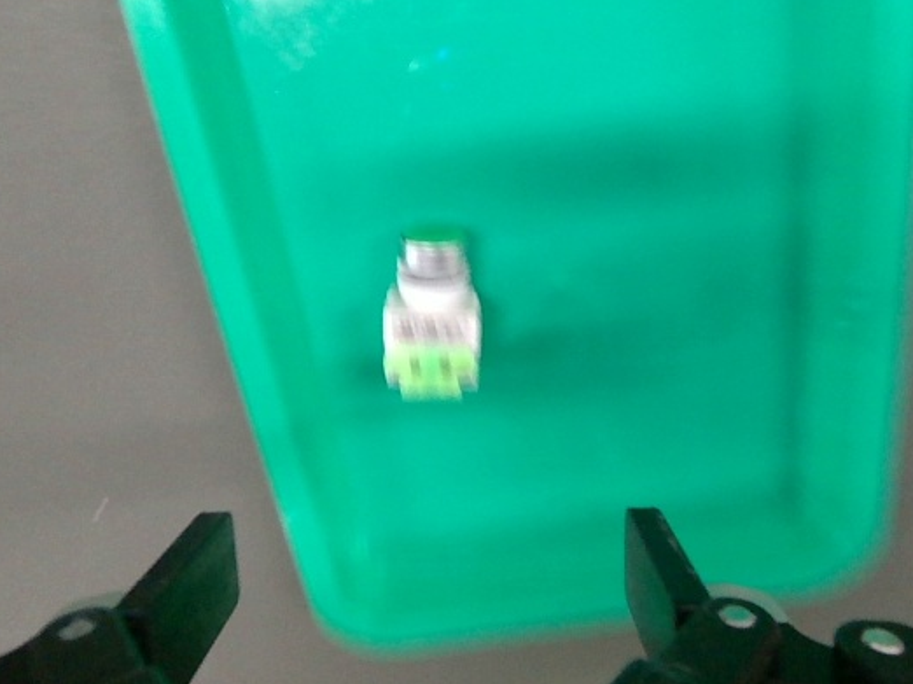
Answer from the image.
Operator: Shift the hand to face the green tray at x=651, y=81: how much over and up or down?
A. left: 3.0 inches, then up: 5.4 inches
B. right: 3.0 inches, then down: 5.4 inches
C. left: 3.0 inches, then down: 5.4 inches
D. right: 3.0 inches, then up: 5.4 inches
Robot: D.
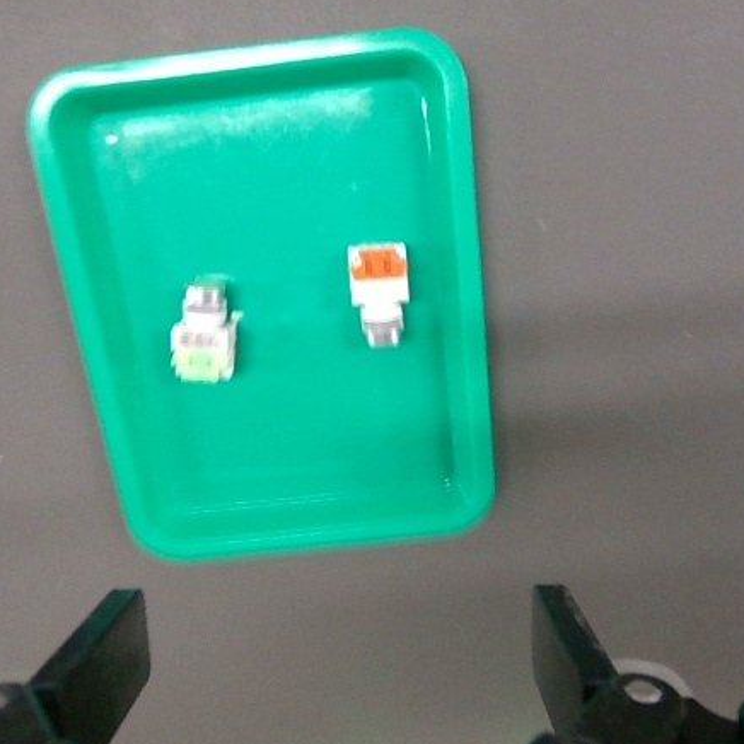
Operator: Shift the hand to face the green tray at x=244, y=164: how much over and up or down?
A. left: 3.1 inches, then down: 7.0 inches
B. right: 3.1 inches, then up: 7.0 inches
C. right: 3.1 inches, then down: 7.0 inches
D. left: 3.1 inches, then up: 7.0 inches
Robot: D.
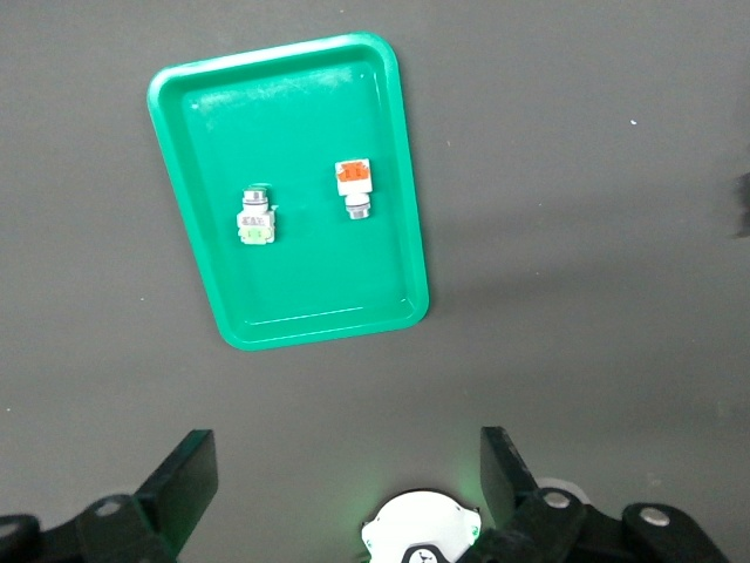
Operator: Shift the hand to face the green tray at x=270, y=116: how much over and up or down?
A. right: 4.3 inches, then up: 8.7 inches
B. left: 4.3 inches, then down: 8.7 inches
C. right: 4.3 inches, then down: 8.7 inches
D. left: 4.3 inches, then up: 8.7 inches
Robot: D.
